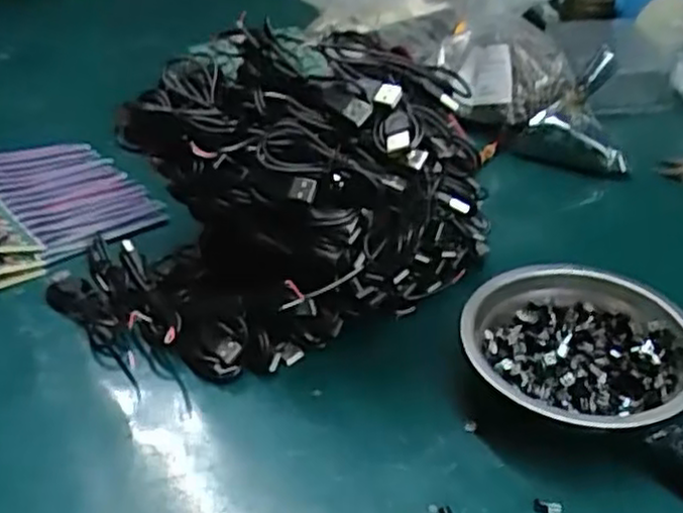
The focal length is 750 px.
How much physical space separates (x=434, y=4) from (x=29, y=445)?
2.693ft

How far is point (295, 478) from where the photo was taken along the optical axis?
1.243 ft

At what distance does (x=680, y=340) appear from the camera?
1.382 feet

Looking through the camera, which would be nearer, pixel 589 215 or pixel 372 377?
pixel 372 377

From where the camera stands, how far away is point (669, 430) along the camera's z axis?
1.204 feet

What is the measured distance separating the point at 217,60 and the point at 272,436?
258mm

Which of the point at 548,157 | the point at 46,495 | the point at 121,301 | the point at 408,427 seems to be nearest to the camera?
the point at 46,495

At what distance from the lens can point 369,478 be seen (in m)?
0.383

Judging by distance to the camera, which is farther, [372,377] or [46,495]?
[372,377]

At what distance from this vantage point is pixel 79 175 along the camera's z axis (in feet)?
2.088

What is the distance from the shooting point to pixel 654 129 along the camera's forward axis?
75.2cm

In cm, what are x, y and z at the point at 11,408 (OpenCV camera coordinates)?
(-18.4, 8.5, 43.0)

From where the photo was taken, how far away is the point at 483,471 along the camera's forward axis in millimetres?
387

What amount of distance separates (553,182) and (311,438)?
1.226 feet

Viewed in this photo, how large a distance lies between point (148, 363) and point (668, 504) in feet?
0.958

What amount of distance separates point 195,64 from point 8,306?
0.199 metres

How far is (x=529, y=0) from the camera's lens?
26.89 inches

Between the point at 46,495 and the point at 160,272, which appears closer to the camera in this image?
the point at 46,495

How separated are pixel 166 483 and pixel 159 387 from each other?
7.1 cm

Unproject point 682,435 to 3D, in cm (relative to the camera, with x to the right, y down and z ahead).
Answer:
(16.8, 8.8, 36.5)

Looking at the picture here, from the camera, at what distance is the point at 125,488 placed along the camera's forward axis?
372 mm

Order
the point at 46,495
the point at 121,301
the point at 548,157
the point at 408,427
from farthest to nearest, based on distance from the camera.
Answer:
1. the point at 548,157
2. the point at 121,301
3. the point at 408,427
4. the point at 46,495

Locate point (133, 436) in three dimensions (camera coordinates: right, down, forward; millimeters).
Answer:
(-109, 95, 401)
